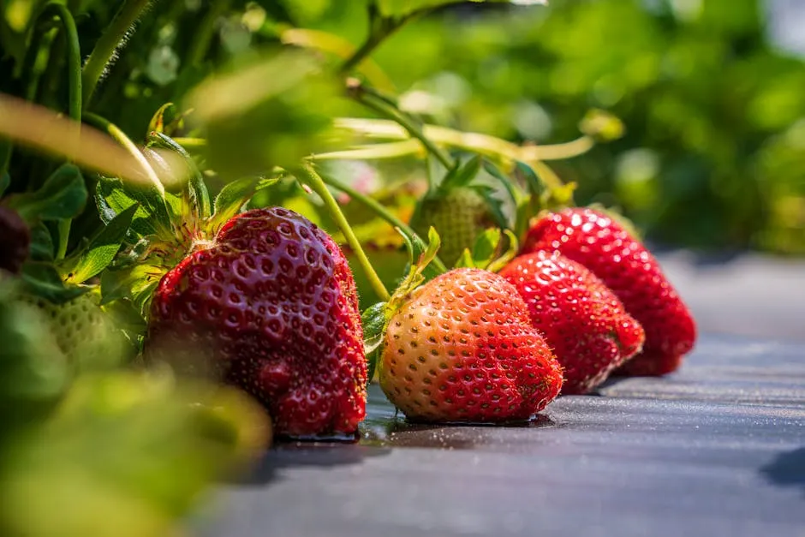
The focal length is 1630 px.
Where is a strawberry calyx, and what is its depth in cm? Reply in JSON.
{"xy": [165, 218], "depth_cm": 29.1}
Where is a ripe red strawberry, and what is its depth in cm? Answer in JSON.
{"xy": [270, 320], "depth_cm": 28.1}
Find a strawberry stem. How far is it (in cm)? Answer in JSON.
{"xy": [342, 224], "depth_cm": 31.9}
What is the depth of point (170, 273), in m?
0.287
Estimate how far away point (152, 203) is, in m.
0.291
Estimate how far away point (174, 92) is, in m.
0.363
